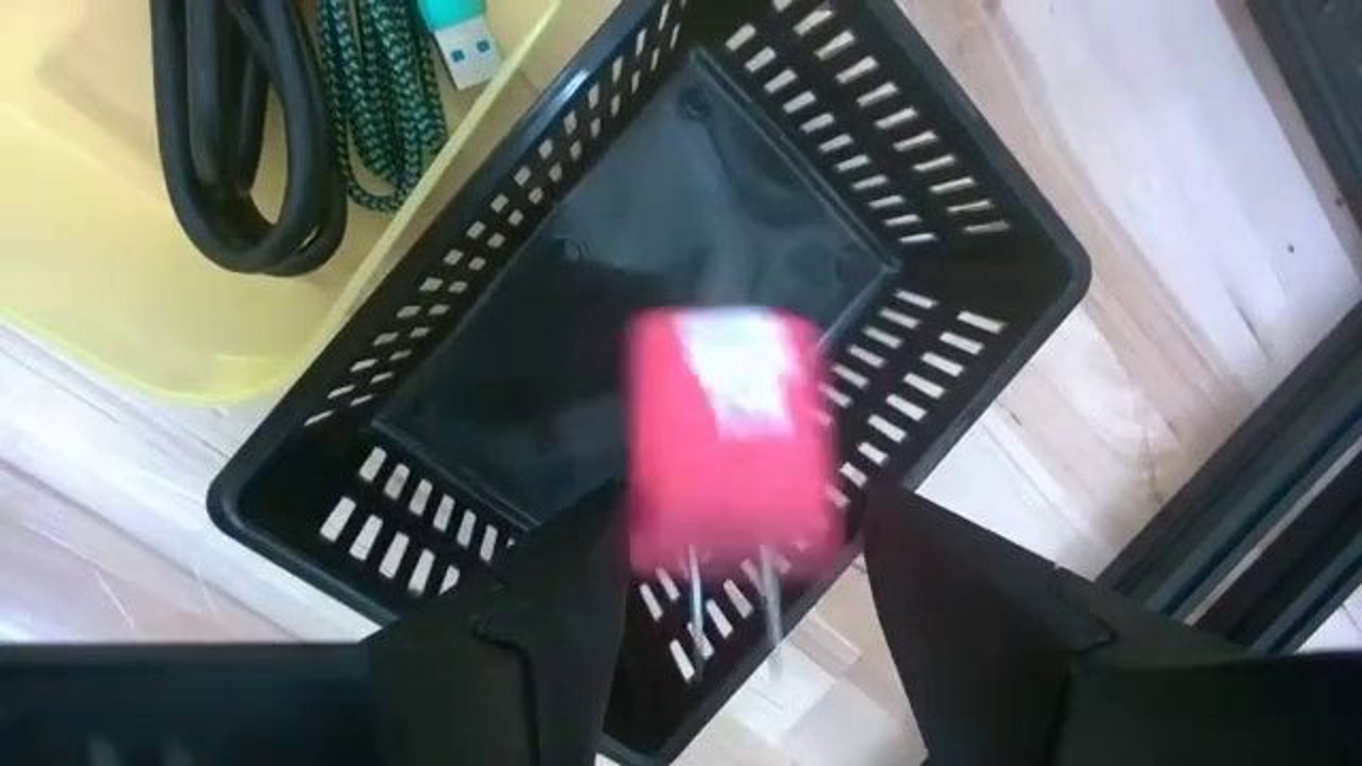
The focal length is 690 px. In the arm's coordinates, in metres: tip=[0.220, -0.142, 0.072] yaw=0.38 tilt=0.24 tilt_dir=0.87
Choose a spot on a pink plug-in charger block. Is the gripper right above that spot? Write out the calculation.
Pink plug-in charger block: at (731, 437)
Where the gripper would land: (751, 504)
Offset right in the image ≈ -0.005 m
Offset up in the image ≈ 0.014 m
Image right, in the arm's axes = (cos(yaw), sin(yaw)) = (cos(0.38), sin(0.38)) = (0.929, 0.371)
Image up, in the arm's axes = (-sin(yaw), cos(yaw)) = (-0.371, 0.929)
Move = offset right * image right + offset up * image up = -0.005 * (0.929, 0.371) + 0.014 * (-0.371, 0.929) = (-0.010, 0.011) m
Goal = tip + move = (0.220, -0.142) + (-0.010, 0.011) = (0.210, -0.131) m
Distance to move = sqrt((-0.010)^2 + 0.011^2) = 0.015 m
Lined up (within 0.02 m)? 0.015 < 0.02, so yes
